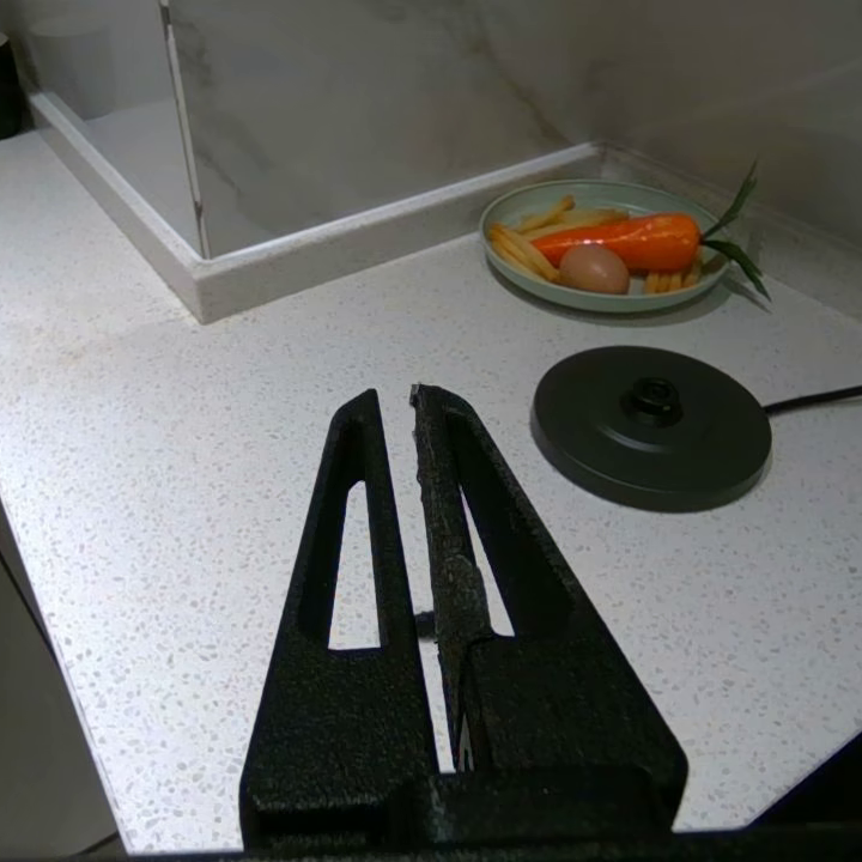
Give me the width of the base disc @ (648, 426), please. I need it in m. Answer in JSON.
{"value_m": 0.136}
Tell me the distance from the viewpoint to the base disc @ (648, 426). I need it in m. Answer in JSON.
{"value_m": 0.454}
